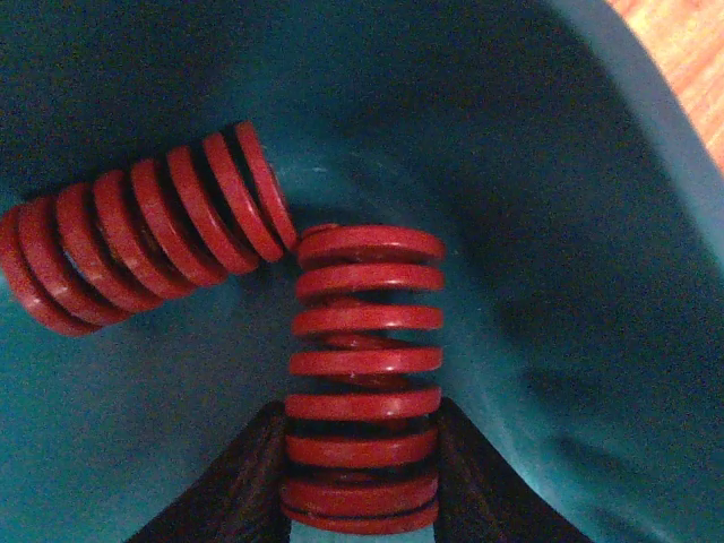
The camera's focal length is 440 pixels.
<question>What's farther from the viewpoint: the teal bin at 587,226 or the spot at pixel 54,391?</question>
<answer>That's the spot at pixel 54,391.</answer>
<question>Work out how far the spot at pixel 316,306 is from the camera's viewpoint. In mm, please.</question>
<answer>Looks like 88 millimetres.</answer>
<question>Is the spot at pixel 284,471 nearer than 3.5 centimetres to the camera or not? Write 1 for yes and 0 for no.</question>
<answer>0</answer>
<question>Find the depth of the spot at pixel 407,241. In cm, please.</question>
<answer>It's 8.0 centimetres away.</answer>
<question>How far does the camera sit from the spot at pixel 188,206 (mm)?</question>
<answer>Looks like 77 millimetres.</answer>
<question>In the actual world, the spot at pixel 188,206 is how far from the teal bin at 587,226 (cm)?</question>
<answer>approx 6.4 centimetres</answer>
